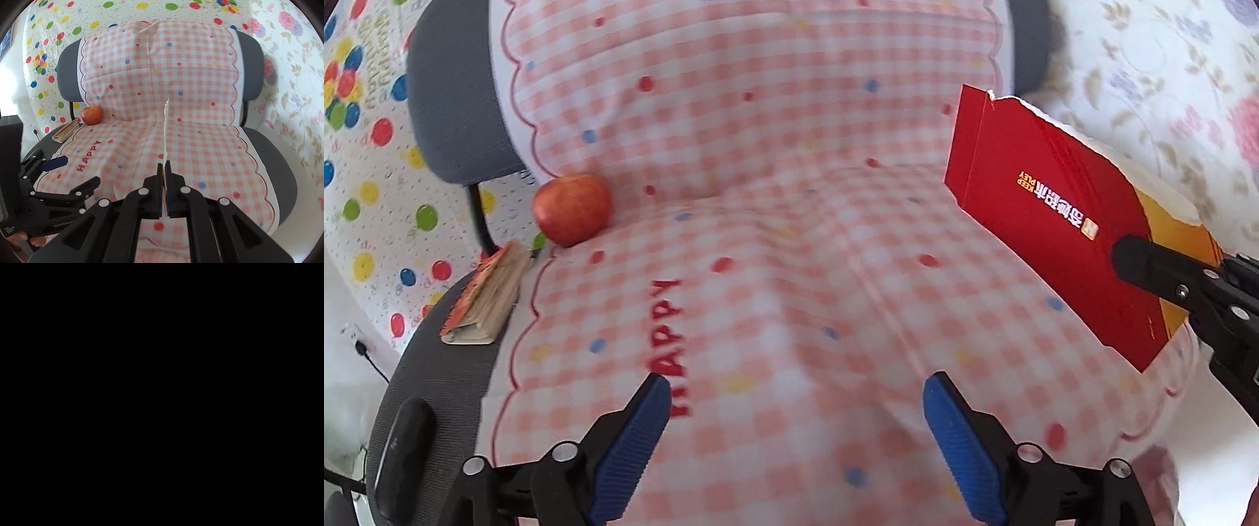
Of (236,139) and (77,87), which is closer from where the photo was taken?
(236,139)

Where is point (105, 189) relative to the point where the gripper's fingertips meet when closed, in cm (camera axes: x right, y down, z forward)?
(-10.0, 5.7, 6.2)

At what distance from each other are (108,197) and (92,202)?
33 millimetres

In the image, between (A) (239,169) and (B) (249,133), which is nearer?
(A) (239,169)

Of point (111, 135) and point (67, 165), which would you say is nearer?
point (67, 165)

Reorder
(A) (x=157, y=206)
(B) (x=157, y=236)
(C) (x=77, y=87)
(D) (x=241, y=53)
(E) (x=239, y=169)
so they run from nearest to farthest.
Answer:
(A) (x=157, y=206) < (B) (x=157, y=236) < (E) (x=239, y=169) < (D) (x=241, y=53) < (C) (x=77, y=87)

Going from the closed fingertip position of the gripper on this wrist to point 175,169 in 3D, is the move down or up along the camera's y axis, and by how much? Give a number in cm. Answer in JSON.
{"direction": "down", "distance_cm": 2.7}

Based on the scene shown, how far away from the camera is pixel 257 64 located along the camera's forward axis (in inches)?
10.86

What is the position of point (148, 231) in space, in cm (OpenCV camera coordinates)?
(-2.0, 14.5, 14.9)

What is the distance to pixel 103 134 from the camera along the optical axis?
34.7 cm

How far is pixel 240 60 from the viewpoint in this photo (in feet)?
0.941

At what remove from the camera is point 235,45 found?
0.890 ft

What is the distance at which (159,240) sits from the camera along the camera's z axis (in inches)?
5.53

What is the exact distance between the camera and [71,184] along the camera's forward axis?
195mm

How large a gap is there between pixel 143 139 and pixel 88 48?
39.4 cm

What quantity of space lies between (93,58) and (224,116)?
49.7 cm

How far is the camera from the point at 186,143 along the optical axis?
12.00 inches

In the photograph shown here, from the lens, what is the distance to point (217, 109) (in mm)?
385

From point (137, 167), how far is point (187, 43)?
368 mm

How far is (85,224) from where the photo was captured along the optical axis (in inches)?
1.63

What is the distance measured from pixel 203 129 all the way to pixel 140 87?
0.232 m

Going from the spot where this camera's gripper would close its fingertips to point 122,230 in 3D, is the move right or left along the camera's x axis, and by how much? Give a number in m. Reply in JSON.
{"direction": "left", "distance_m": 0.018}

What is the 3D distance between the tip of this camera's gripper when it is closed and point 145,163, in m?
0.121

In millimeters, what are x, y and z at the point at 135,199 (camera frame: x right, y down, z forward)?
(-15, 36, 63)

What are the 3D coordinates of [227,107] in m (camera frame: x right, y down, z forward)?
(0.224, -0.100, 0.373)

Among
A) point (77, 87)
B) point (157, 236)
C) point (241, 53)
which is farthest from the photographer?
point (77, 87)

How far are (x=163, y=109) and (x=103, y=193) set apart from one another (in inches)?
12.37
